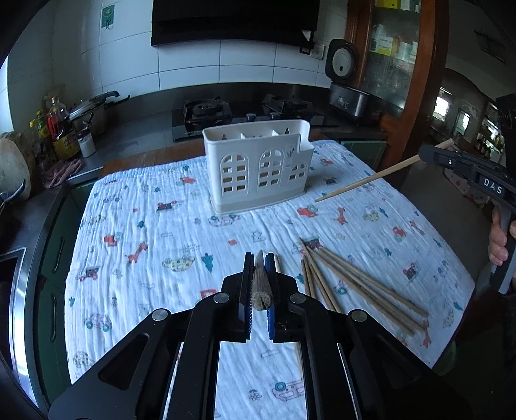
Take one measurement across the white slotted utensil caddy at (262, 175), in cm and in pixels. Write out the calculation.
Real span ~ 15.7 cm
Opposite edges: (256, 122), (266, 205)
Span in the image = sqrt((266 - 256)**2 + (205 - 122)**2) = 84 px
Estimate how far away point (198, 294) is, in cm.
24.3
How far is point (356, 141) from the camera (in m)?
0.855
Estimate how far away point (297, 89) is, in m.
1.105
